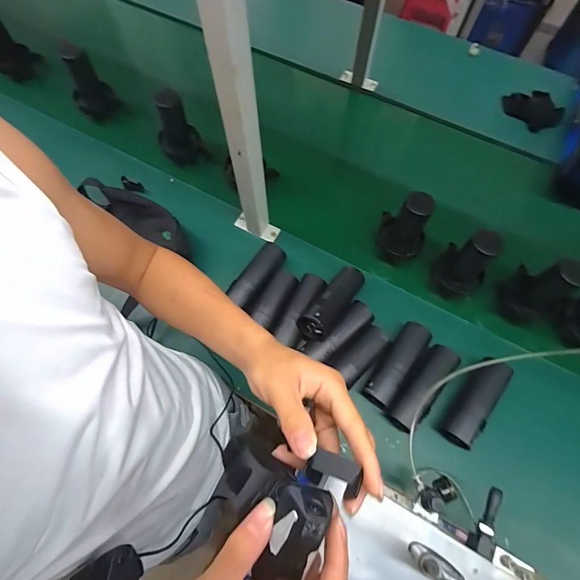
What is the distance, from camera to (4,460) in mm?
195

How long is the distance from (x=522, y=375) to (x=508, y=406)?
0.211ft

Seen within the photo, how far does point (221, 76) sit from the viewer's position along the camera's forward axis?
0.42 m

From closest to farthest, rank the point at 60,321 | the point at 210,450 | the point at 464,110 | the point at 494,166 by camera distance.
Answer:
the point at 60,321 < the point at 210,450 < the point at 494,166 < the point at 464,110

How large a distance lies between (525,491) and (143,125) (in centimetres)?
114.2

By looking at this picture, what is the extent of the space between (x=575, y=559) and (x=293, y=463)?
1.980ft

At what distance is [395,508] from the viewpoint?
17.97 inches

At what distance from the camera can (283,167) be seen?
83.1 centimetres

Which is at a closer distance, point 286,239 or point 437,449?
point 437,449

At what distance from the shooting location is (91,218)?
310 mm

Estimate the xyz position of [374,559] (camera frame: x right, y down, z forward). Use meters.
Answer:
(0.104, 0.333, 0.417)

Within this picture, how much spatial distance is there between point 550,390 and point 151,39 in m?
1.50

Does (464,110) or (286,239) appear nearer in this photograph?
(286,239)

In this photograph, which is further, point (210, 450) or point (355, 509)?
point (210, 450)

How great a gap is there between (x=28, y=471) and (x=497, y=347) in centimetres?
71.7

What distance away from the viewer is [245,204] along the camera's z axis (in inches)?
26.94

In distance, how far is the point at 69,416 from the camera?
23.2 centimetres

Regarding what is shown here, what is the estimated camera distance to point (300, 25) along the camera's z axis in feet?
4.12

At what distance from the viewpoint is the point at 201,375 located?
19.42 inches

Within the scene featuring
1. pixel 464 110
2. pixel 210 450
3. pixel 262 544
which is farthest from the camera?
pixel 464 110

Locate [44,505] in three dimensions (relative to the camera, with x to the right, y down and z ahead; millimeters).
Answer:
(-161, 142, 221)

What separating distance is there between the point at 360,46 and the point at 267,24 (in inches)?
15.86

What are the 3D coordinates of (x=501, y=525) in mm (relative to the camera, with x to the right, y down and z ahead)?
(340, 379, 542)
